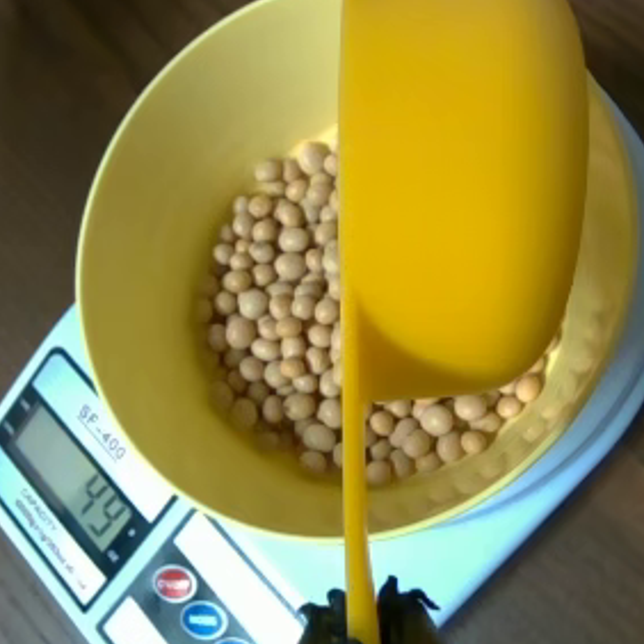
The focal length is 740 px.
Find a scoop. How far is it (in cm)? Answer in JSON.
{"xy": [462, 74], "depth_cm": 9.3}
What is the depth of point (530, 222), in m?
0.096
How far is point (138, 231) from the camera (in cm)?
17.6
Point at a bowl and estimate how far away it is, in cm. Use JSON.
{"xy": [240, 99], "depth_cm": 17.8}
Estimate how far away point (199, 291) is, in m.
0.191
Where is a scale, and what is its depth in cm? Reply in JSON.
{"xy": [179, 588], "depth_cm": 22.0}
